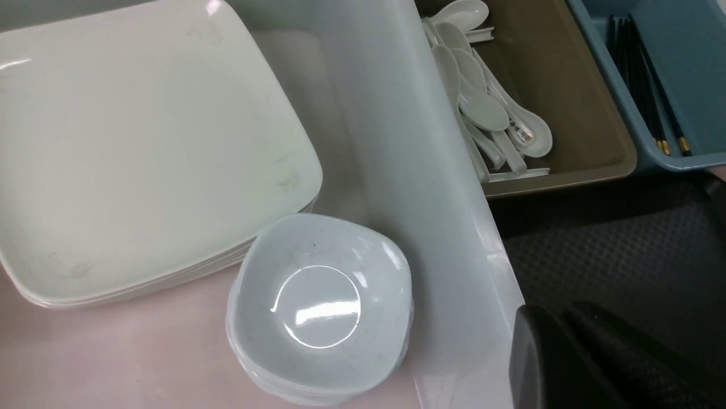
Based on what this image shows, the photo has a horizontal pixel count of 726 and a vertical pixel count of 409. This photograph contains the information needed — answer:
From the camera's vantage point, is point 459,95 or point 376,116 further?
point 459,95

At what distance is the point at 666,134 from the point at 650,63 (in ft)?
0.363

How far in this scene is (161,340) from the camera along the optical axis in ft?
1.313

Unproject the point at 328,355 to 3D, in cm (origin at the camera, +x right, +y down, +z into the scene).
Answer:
(-2.7, 10.6, 37.4)

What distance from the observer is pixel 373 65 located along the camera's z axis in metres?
0.450

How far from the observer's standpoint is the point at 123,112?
17.17 inches

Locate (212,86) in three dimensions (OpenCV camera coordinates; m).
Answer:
(-0.138, -0.113, 0.466)

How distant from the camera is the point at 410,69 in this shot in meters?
0.397

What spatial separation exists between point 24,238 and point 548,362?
0.381 metres

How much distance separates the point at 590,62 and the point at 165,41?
0.425 m

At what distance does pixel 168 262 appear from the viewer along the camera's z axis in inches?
15.11

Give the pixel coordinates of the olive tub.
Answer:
[589,165]

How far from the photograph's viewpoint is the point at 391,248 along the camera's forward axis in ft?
1.290

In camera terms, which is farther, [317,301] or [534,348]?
[317,301]

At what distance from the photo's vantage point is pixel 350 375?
36.0cm

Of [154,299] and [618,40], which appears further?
[618,40]

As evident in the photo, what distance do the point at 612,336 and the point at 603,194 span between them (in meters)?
0.547

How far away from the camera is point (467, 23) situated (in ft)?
2.024
